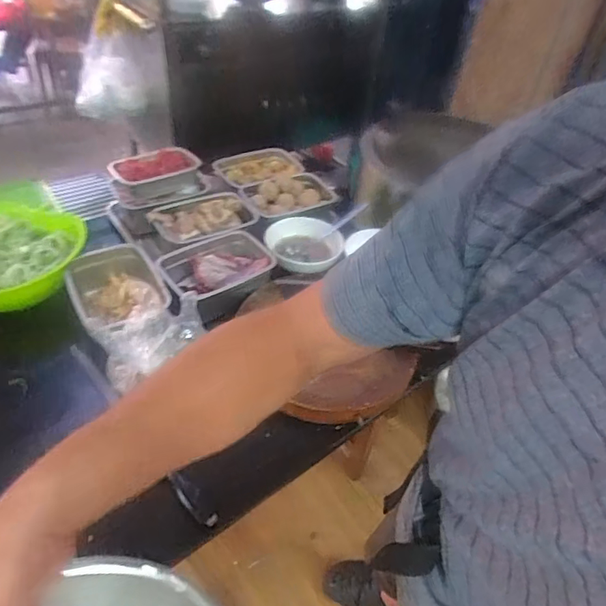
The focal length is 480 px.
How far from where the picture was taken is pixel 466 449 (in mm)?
308

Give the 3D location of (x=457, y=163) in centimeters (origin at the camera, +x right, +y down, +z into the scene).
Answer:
(9.6, -8.7, 29.9)

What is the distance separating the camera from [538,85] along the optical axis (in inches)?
62.56

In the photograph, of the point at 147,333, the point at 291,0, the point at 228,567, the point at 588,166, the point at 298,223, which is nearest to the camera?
the point at 588,166

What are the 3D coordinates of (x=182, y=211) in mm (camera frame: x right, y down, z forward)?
(-254, -193, 1012)

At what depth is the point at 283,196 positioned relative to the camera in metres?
1.102

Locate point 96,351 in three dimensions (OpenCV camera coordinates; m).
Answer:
(-0.332, 0.078, 0.772)

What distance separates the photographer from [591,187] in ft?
0.766

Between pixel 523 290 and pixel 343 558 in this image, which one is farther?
pixel 343 558

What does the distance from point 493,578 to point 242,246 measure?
78.4 centimetres

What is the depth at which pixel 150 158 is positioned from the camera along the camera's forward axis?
1047mm

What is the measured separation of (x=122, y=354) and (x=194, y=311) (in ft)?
0.447

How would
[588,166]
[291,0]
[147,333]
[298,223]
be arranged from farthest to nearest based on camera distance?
[291,0]
[298,223]
[147,333]
[588,166]

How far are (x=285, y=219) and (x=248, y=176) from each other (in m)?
0.201

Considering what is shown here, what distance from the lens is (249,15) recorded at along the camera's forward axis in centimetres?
187.3

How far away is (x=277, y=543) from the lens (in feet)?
4.190

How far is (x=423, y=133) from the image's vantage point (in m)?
1.453

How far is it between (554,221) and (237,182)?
3.130ft

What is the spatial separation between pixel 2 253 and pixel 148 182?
30.3 centimetres

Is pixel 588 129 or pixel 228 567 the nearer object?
pixel 588 129

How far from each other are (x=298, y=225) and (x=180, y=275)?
11.34 inches

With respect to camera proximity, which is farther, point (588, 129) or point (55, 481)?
point (55, 481)

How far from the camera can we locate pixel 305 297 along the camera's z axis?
0.409 meters
